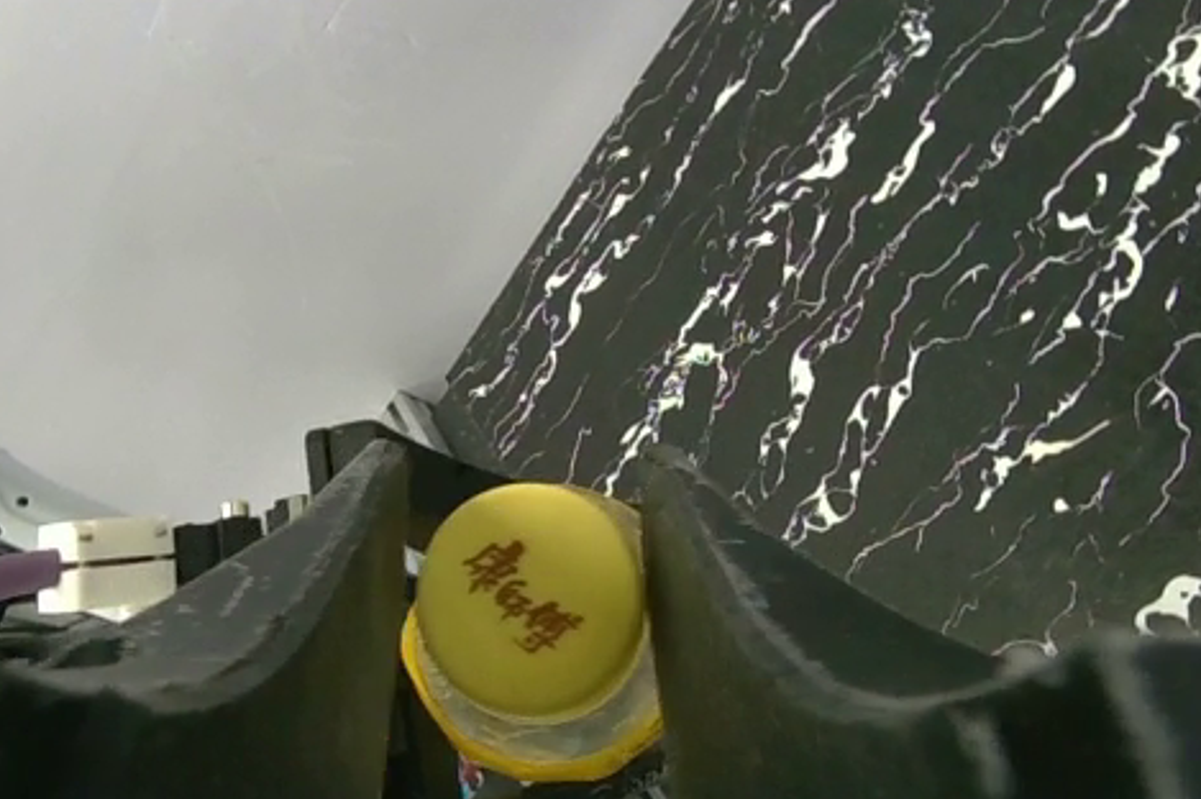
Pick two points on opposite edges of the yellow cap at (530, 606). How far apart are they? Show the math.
Physical span: about 2.9 cm
Opposite edges: (530, 485), (530, 718)
Apparent span = 718 - 485 = 233 px
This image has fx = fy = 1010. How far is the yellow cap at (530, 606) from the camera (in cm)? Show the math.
Distance from the camera = focal length * physical span / apparent span = 1010 * 2.9 / 233 = 12.6 cm
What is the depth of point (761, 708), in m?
0.07
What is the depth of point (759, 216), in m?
0.61
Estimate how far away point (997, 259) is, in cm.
47.4
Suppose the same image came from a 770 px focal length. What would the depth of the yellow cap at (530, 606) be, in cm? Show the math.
Distance from the camera = focal length * physical span / apparent span = 770 * 2.9 / 233 = 9.6 cm
